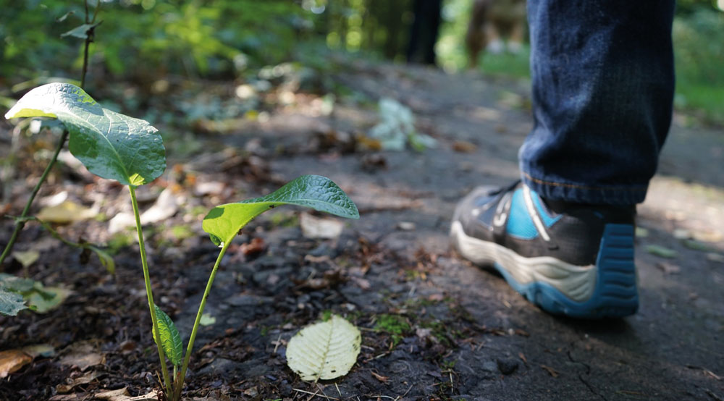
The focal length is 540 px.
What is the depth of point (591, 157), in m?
0.570
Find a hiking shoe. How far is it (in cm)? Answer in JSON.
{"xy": [552, 250], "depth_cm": 60.6}
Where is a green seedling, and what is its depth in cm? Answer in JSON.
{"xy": [105, 155], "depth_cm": 39.6}
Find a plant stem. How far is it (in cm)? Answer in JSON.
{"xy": [150, 291], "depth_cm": 43.1}
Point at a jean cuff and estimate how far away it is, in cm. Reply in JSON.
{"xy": [586, 192], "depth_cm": 57.7}
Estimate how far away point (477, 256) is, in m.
0.699
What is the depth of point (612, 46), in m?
0.539
